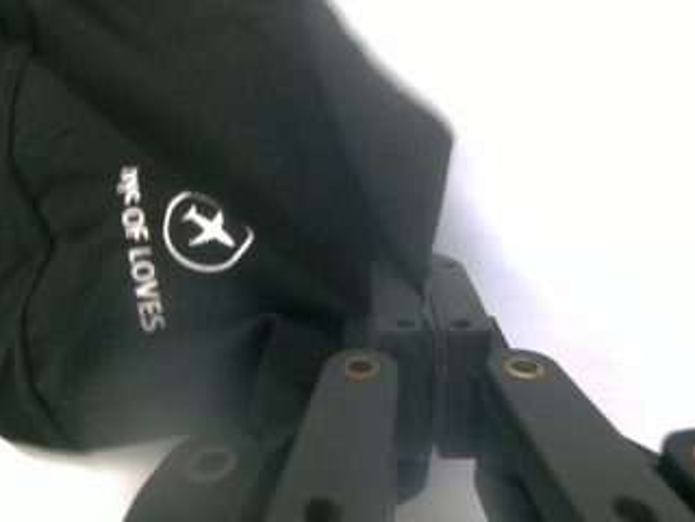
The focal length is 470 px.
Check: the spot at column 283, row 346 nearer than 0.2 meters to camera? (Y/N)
Y
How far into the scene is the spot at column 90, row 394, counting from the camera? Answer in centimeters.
12.3 centimeters
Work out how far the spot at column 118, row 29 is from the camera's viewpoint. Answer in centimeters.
18.6 centimeters
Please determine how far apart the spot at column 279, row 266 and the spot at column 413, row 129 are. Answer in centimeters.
6.0 centimeters
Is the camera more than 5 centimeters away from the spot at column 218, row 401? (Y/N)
Y
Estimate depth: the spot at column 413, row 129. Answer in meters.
0.148 meters
